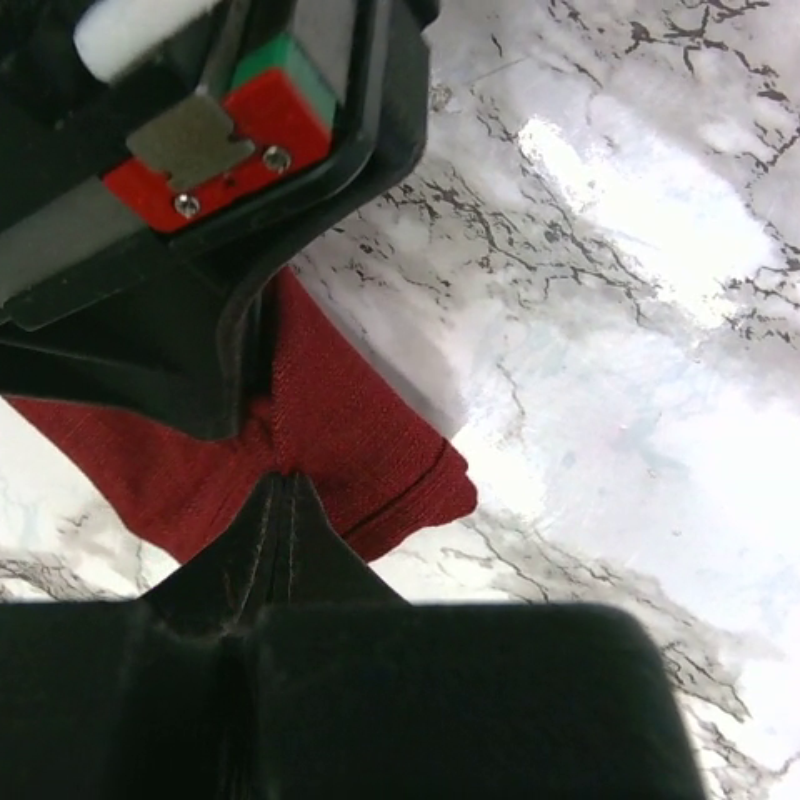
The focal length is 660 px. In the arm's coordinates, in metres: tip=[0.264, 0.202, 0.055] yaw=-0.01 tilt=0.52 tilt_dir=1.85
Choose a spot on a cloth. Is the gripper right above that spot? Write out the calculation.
Cloth: pixel (332, 424)
Going straight down, the gripper lands at: (315, 419)
Gap right in the image ≈ 0.010 m
Gap up in the image ≈ 0.013 m
Image right, in the arm's axes = (cos(yaw), sin(yaw)) = (cos(-0.01), sin(-0.01)) = (1.000, -0.010)
Image up, in the arm's axes = (-sin(yaw), cos(yaw)) = (0.010, 1.000)
Move = gap right · image right + gap up · image up = 0.010 · (1.000, -0.010) + 0.013 · (0.010, 1.000) = (0.010, 0.013) m
New position = tip + move = (0.264, 0.202) + (0.010, 0.013) = (0.274, 0.215) m
Distance to move = √(0.010² + 0.013²) = 0.016 m
Lined up (within 0.02 m)? 0.016 < 0.02, so yes
